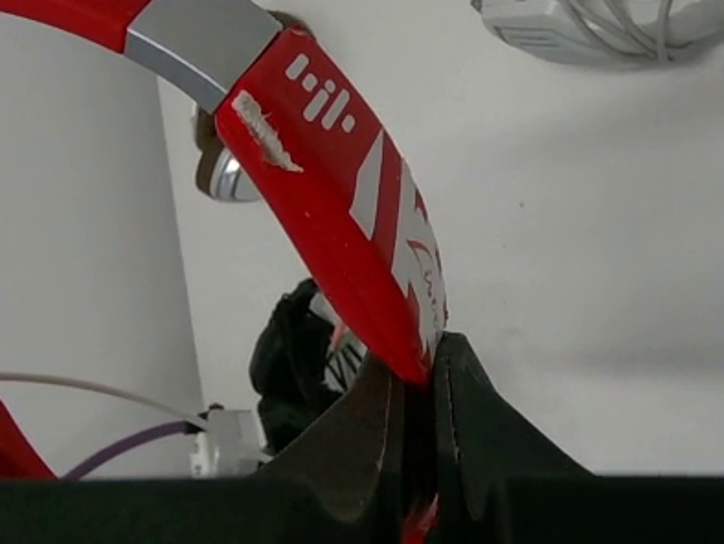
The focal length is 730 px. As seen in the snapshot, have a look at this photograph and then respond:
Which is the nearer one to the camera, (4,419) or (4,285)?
(4,419)

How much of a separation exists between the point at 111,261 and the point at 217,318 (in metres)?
0.224

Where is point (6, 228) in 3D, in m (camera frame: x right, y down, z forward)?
(-0.458, -0.057, 0.980)

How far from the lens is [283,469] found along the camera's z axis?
0.080 meters

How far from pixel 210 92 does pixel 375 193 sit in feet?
0.090

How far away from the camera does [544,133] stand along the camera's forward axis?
1.584 feet

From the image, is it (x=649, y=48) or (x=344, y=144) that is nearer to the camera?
(x=344, y=144)

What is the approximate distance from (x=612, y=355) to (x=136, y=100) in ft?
2.806

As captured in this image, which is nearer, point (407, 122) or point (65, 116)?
point (407, 122)

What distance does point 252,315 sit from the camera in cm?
85.4

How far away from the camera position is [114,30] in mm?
91

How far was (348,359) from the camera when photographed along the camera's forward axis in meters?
0.695

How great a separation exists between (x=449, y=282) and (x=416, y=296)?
47.3 centimetres

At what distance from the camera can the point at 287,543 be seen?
33 millimetres

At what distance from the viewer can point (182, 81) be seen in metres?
0.092

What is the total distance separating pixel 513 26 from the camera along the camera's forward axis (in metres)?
0.389

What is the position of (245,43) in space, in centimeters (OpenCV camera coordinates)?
(-1.5, -3.0, 9.5)

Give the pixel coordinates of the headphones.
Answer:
[331, 153]
